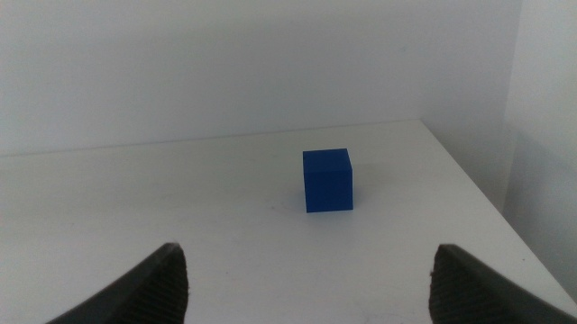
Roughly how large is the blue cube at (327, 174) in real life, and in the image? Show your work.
True size ≈ 7.0 cm
Endpoints: (326, 149), (330, 210)
Apparent size = √((330 − 326)² + (210 − 149)²) = 61 px
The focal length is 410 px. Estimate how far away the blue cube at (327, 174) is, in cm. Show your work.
Depth = focal length × true size ÷ apparent size = 410 × 7.0 ÷ 61 = 47.0 cm
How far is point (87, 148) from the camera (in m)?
0.661
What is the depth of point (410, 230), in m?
0.409
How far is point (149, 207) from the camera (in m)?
0.486
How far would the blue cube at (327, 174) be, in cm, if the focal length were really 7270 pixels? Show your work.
Depth = focal length × true size ÷ apparent size = 7270 × 7.0 ÷ 61 = 834.3 cm
